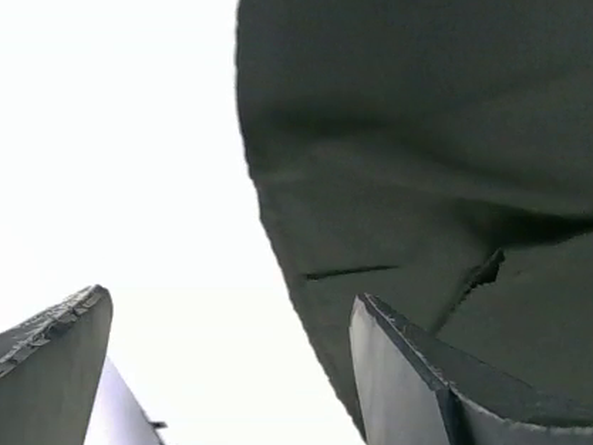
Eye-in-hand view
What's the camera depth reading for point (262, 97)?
23.8 cm
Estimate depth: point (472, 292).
27.2 cm
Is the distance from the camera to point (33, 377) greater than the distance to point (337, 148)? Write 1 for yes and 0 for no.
0
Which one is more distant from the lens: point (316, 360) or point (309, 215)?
point (316, 360)
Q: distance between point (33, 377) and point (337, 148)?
17.3 cm
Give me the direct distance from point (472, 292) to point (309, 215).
8.6 cm
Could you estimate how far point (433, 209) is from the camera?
25.3 cm
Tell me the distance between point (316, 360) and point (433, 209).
11.6 cm
